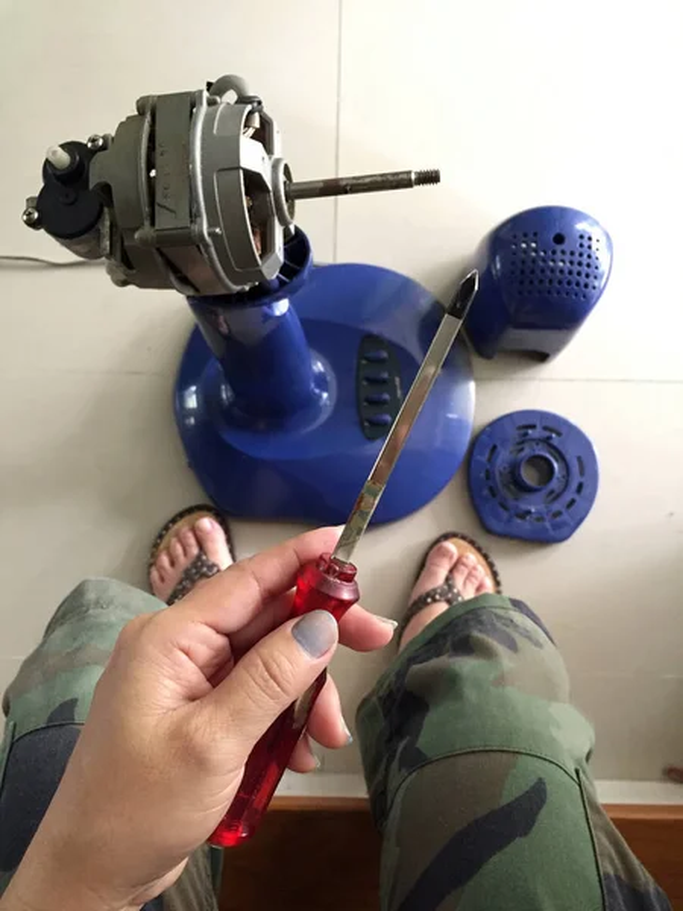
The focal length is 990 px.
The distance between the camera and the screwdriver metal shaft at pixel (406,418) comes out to 302 mm.
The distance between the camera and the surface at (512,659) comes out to 406 mm.
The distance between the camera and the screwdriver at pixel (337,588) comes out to 305 mm.
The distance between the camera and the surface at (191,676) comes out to 312 mm.
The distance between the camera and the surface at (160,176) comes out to 322 mm.
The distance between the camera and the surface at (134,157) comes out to 321 mm.
